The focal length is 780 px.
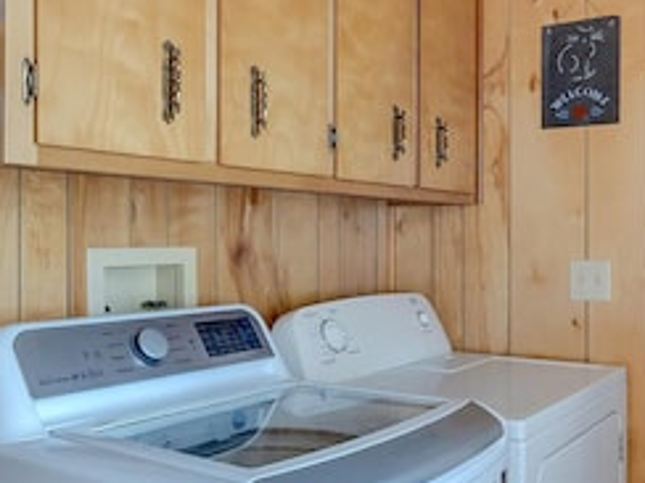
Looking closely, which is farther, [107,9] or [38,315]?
[38,315]

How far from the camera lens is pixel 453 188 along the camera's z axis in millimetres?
2244

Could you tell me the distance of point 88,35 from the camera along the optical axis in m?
1.21

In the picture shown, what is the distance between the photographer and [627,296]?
2.12m

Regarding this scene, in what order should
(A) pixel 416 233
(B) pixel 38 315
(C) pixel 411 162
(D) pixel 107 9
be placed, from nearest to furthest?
(D) pixel 107 9 < (B) pixel 38 315 < (C) pixel 411 162 < (A) pixel 416 233

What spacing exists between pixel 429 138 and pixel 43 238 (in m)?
1.06

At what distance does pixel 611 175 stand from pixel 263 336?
44.1 inches

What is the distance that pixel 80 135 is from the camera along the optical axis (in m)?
1.20

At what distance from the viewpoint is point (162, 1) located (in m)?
1.32

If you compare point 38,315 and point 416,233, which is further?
point 416,233

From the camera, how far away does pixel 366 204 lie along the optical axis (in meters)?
2.42

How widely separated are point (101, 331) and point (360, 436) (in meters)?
0.51

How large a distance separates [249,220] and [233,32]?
60 centimetres

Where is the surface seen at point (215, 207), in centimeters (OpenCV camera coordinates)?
(-25, -8, 186)

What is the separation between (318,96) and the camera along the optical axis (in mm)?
1683

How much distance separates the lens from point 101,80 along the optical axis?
123 centimetres

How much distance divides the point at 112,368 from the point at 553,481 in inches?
36.3

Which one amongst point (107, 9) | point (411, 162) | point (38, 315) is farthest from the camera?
point (411, 162)

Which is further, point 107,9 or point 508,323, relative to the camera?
point 508,323

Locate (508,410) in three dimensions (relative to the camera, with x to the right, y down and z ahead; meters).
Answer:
(0.38, 0.34, 1.57)

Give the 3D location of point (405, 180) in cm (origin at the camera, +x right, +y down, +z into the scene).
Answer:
(22, -16, 201)

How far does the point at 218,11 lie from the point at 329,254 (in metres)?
0.95

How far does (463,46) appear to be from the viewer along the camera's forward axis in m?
2.31
